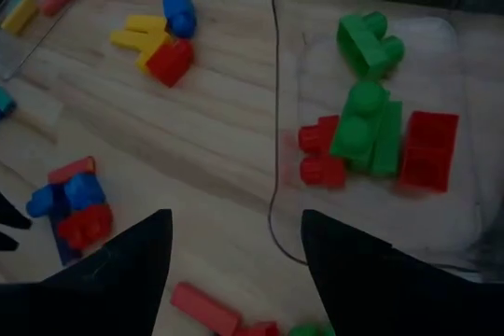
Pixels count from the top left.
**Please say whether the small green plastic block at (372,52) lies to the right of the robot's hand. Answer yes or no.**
Yes

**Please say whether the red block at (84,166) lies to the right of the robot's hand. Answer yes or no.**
No

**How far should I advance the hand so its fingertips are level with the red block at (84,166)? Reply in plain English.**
12 in or so.

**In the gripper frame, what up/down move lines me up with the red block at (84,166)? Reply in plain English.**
It's 3 in down in the gripper's frame.

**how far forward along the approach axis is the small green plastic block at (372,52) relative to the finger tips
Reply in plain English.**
Around 8 in to go.

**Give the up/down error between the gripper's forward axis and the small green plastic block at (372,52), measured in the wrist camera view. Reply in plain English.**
Offset is 2 in up.

